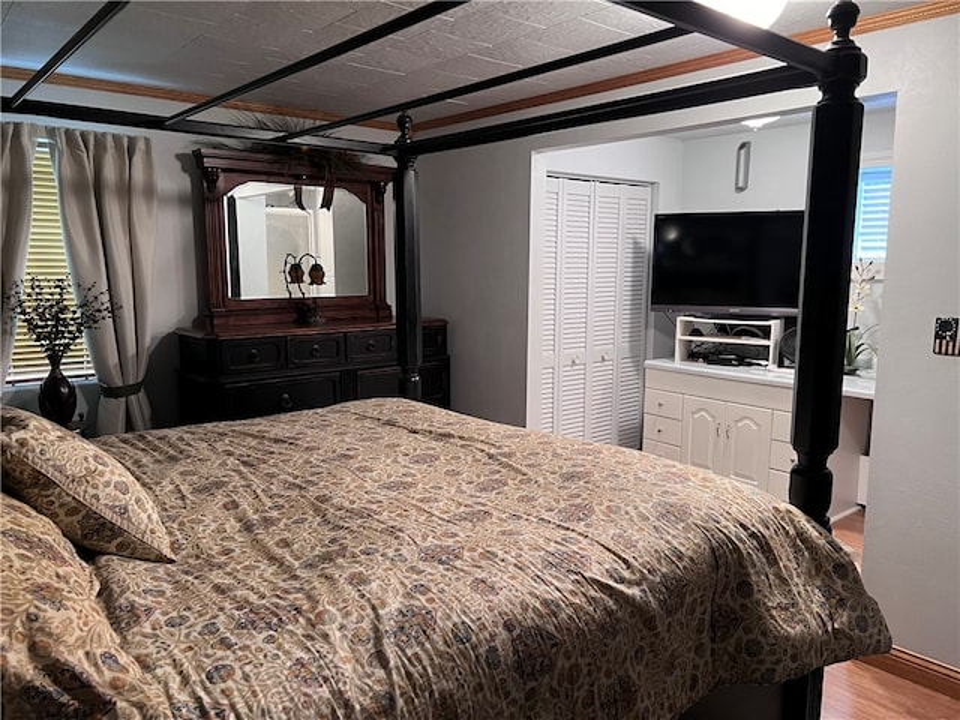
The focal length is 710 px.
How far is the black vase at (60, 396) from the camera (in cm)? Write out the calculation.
Opposite edges: (59, 360), (41, 415)
Actual span ~ 26.1 cm
Apparent span = sqrt((59 - 41)**2 + (415 - 360)**2) = 58 px
Distance from the camera = focal length * actual span / apparent span = 710 * 26.1 / 58 = 319.5 cm
